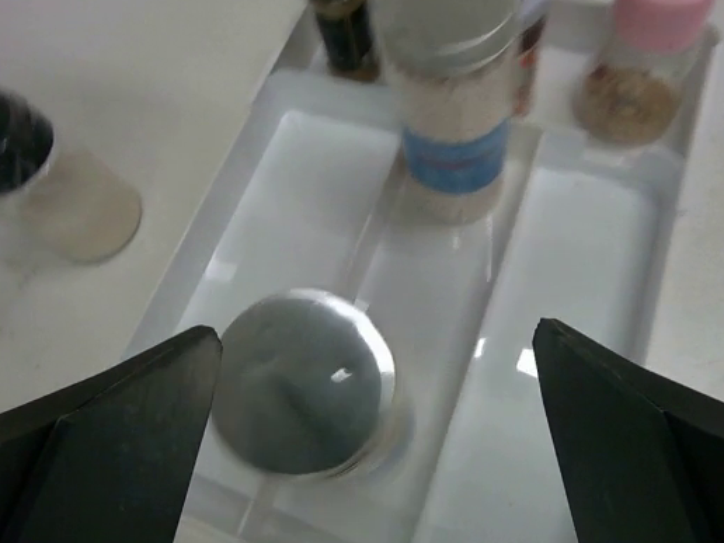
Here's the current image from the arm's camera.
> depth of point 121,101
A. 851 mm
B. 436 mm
B.
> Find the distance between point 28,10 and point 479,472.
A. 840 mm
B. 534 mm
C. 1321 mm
B.
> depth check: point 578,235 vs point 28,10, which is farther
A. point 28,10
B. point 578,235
A.
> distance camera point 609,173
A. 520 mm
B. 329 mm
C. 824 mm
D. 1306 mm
B.
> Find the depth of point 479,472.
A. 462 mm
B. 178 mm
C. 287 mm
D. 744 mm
C.
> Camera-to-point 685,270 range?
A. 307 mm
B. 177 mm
A.
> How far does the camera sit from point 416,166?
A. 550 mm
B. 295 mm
B.
